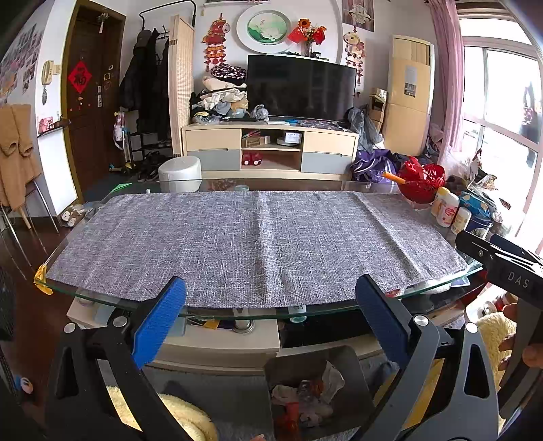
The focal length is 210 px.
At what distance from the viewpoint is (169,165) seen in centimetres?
135.4

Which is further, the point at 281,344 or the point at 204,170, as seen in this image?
the point at 204,170

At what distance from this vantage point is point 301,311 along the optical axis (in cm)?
28.6

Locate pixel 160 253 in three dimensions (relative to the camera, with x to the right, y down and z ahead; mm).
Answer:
(-219, 70, 366)

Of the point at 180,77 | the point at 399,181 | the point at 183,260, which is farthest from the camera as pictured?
the point at 180,77

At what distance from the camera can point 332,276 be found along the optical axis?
34.4 cm

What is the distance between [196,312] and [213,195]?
1.258 feet

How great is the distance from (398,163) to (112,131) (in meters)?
2.957

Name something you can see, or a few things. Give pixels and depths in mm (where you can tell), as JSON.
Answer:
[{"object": "TV cabinet", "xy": [271, 152]}, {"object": "grey cloth", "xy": [257, 244], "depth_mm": 409}, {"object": "dark trash bin", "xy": [353, 377], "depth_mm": 304}, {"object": "glass table", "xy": [101, 299]}]

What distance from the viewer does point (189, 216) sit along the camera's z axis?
0.488 metres

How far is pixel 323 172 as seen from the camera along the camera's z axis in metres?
1.759

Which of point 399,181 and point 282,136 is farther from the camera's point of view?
point 282,136

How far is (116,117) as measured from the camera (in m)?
1.529

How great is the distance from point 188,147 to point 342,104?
151.9cm

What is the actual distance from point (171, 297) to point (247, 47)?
228.9cm

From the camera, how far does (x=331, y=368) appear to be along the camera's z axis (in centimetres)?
37.1

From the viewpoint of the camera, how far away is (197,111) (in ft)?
5.346

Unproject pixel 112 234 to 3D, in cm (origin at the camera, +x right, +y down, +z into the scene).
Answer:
(-38.9, 3.9, 40.0)
